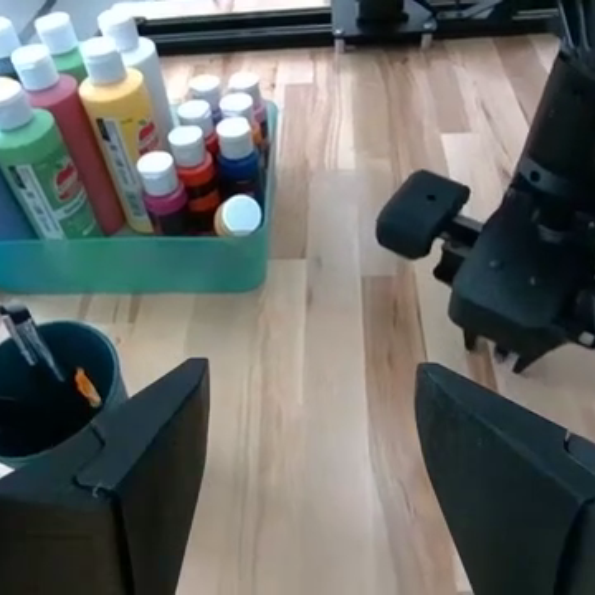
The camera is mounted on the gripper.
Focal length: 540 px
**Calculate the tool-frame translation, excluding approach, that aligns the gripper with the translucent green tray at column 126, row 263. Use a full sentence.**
To center the translucent green tray at column 126, row 263 on the tool axis, the gripper moves 12.1 cm to the left and 5.9 cm down.

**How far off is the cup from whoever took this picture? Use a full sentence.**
The depth of the cup is 29.2 cm.

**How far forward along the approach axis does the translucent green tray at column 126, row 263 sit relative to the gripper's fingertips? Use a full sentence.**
The forward distance from the fingertips along the gripper's axis to the translucent green tray is 30.4 cm.

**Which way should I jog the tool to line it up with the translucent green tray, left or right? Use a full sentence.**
Relative to the end effector, the translucent green tray falls on the left.

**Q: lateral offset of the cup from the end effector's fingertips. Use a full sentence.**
The lateral shift required before the jaws line up with the cup is 15.4 cm to the left.

